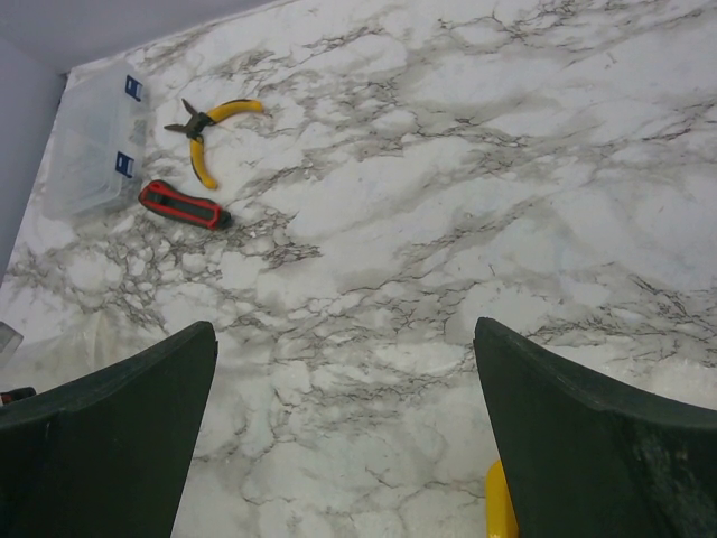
Guess how far the point at (231, 197) is from the lens.
493 mm.
What's the straight distance from the point at (662, 148) over to the point at (534, 149)?
90 mm.
Along the viewing direction, how far away is the point at (106, 253)?
562 mm.
Depth reading at the point at (364, 269)?
399 mm.
